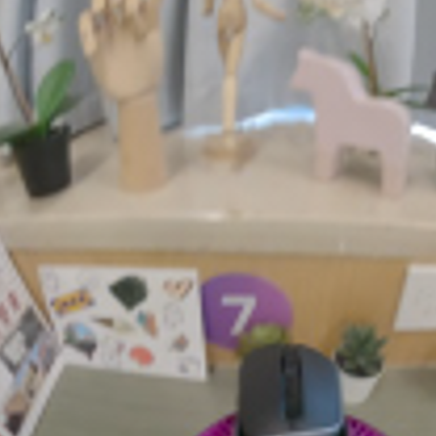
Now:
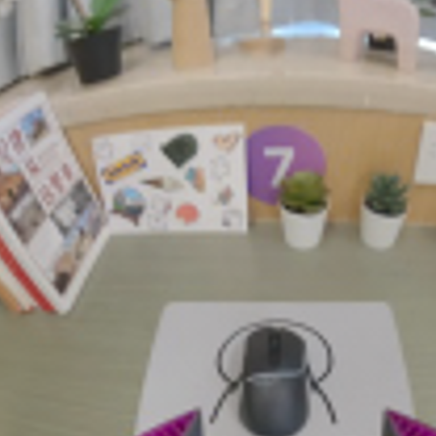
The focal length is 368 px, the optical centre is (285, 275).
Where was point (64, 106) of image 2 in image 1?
[8, 227]
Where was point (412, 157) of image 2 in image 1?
[393, 304]
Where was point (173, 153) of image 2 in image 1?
[123, 294]
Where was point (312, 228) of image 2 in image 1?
hidden
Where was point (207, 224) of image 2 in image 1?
[163, 368]
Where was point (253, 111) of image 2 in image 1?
[207, 256]
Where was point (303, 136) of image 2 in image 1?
[266, 285]
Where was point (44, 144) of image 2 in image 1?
out of view
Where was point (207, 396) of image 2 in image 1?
out of view
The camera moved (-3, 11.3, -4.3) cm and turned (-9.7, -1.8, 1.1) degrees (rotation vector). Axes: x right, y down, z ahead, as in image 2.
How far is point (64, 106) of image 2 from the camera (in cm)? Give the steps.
Match in image 1: (8, 227)
Lens distortion: too large to triangulate
Estimated depth ≈ 37.3 cm
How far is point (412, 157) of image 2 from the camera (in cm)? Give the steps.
Match in image 1: (393, 304)
Lens distortion: too large to triangulate
Estimated depth ≈ 43.5 cm
